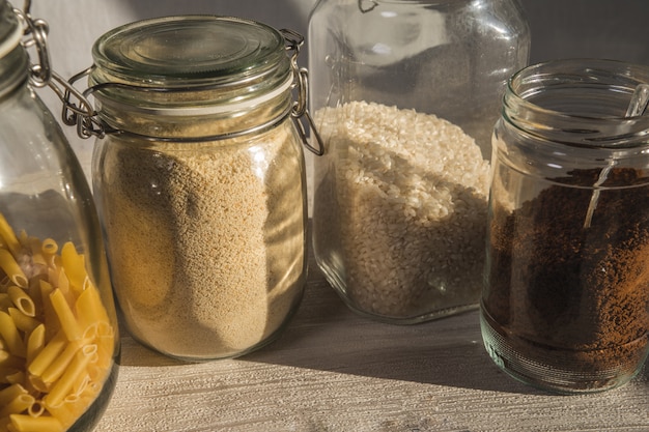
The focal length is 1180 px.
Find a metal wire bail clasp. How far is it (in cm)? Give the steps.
Pixel: (302, 93)
Endpoints: (289, 30), (314, 153)
Apparent span = √((314 - 289)² + (153 - 30)²) = 126 px
Physical span ≈ 6.5 cm
Depth = focal length · physical span / apparent span = 1180 · 6.5 / 126 = 60.9 cm
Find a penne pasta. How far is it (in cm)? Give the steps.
Pixel: (67, 379)
Endpoints: (50, 403), (85, 355)
Apparent span = √((85 - 50)² + (403 - 355)²) = 59 px
Physical span ≈ 2.7 cm
Depth = focal length · physical span / apparent span = 1180 · 2.7 / 59 = 54.0 cm
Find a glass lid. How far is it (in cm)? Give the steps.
Pixel: (190, 51)
Endpoints: (92, 55), (283, 49)
Apparent span = √((283 - 92)² + (55 - 49)²) = 191 px
Physical span ≈ 9.1 cm
Depth = focal length · physical span / apparent span = 1180 · 9.1 / 191 = 56.2 cm
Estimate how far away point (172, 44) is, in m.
0.572
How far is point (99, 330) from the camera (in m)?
0.556
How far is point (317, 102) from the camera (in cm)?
66.1
